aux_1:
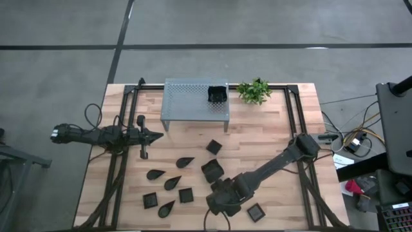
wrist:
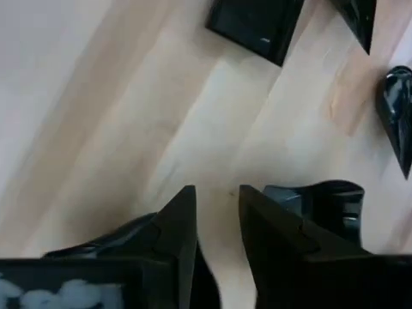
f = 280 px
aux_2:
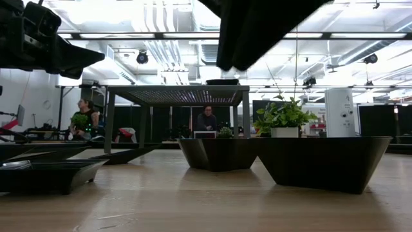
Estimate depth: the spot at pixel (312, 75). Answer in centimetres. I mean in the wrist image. Roughly 22.3 cm from the viewpoint.
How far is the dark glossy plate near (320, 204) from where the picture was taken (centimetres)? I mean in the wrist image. I'd estimate 20.3 cm.
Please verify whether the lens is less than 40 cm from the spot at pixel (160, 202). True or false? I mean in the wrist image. True.
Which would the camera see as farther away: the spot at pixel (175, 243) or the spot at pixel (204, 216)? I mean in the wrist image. It would be the spot at pixel (204, 216).
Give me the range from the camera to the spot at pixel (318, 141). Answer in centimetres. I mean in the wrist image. I'd say 22.8 cm.
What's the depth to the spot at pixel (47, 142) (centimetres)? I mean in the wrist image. It's about 16.2 cm away.
